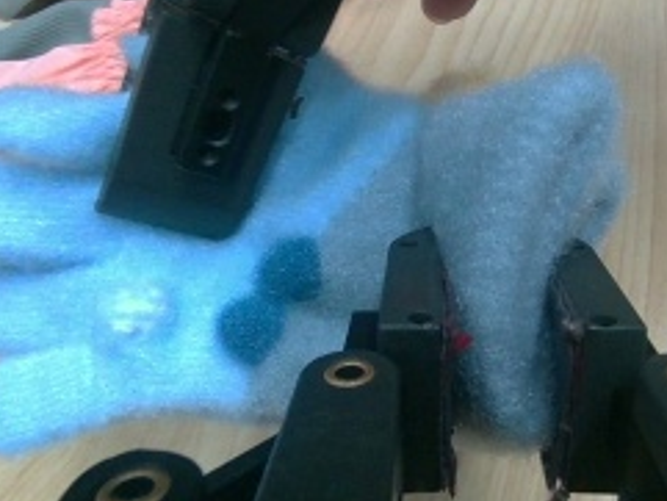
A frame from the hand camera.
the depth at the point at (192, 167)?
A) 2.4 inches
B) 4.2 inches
B
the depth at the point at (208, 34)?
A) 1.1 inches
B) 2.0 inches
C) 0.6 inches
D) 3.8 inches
D
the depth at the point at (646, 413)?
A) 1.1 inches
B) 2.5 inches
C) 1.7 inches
B
